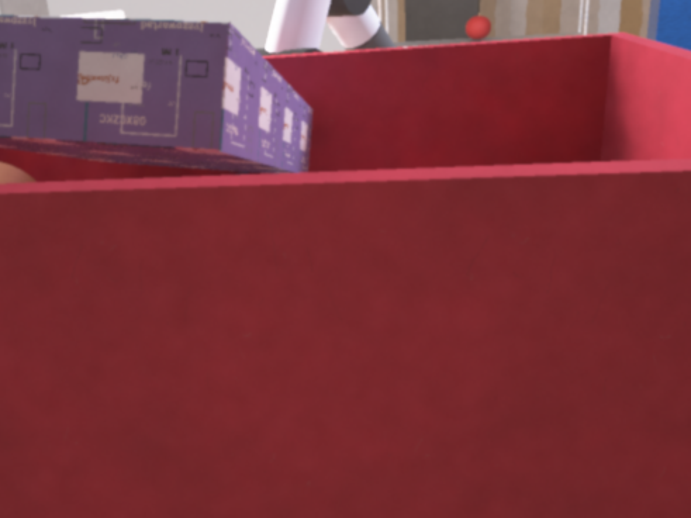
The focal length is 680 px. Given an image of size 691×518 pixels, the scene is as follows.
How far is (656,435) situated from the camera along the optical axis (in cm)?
25.9

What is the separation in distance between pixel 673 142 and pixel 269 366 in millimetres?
328

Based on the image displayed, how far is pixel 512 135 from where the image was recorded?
60.5 cm

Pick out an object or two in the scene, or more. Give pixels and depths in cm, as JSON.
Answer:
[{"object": "box", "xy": [83, 89], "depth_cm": 30.0}]

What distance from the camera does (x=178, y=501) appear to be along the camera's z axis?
0.950 feet

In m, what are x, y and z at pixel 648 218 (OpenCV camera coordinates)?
(0.096, -0.013, 0.227)

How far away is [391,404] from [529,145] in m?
0.405

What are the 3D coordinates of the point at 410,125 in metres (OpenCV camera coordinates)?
(0.056, -0.119, 0.606)

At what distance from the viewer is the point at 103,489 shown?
29.0cm

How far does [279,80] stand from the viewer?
1.384ft

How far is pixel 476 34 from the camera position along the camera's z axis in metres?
2.286

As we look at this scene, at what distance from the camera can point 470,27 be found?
2.283m

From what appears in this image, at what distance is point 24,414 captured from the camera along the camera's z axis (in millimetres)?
277

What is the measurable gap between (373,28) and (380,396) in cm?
60.8
